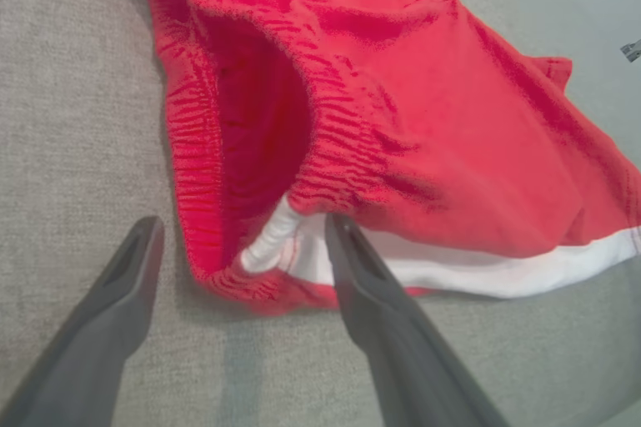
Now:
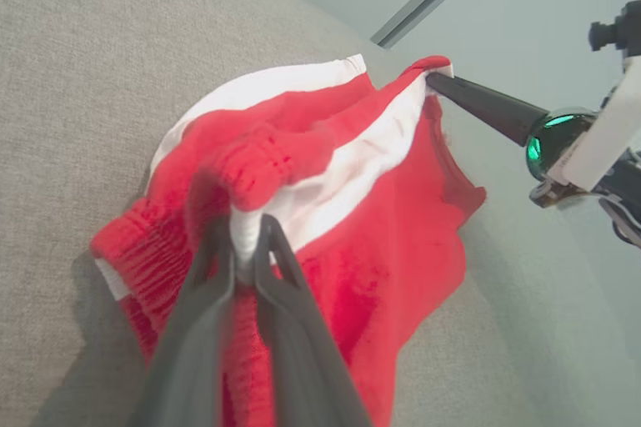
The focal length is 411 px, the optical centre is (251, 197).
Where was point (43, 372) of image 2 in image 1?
[58, 112]
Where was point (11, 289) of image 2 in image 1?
[17, 39]
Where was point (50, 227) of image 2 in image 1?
out of view
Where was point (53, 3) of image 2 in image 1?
out of view
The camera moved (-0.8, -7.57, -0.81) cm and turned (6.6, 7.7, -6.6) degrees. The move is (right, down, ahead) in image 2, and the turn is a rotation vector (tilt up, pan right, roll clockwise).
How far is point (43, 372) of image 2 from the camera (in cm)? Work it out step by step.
Match in image 1: (58, 112)
Lens distortion: small
With the camera's turn undone = (58, 112) rotated by (-6.6, -7.7, 6.6) degrees = (0, 130)
Disparity in y = 130 - 372 = -242 px
Pixels from centre = 130 - 197 = -67 px
Depth = (focal length * move down - pixels from centre * move ahead) / disparity = (411 * (-7.57) - (-67) * (-0.81)) / (-242) = (-3111.27 - 54.27) / (-242) = -3165.54 / (-242) = 13.1 cm
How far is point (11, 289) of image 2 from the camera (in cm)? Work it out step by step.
Match in image 1: (17, 39)
Lens distortion: small
With the camera's turn undone = (17, 39) rotated by (-6.6, -7.7, 6.6) degrees = (-32, 50)
Disparity in y = 50 - 289 = -239 px
Pixels from centre = 50 - 197 = -147 px
Depth = (focal length * move down - pixels from centre * move ahead) / disparity = (411 * (-7.57) - (-147) * (-0.81)) / (-239) = (-3111.27 - 119.07) / (-239) = -3230.34 / (-239) = 13.5 cm
